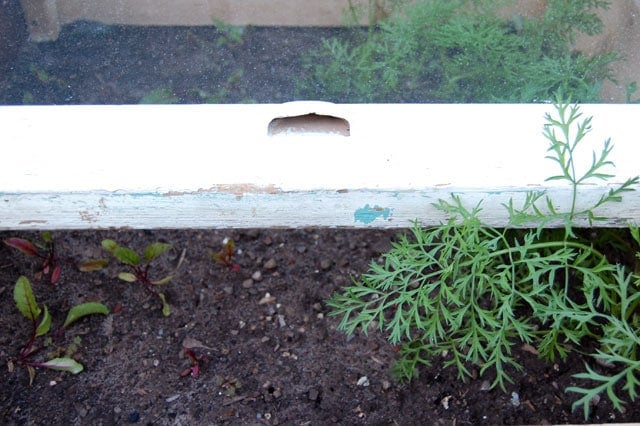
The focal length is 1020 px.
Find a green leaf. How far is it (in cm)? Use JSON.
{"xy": [85, 311], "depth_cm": 70.0}
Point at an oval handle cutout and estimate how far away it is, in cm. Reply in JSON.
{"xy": [309, 125], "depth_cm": 58.9}
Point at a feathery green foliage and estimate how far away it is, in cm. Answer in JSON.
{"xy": [508, 280], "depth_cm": 62.6}
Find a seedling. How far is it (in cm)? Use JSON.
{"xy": [44, 328], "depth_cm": 69.0}
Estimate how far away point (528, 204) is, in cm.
56.4
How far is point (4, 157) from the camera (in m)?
0.566
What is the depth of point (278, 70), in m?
0.664
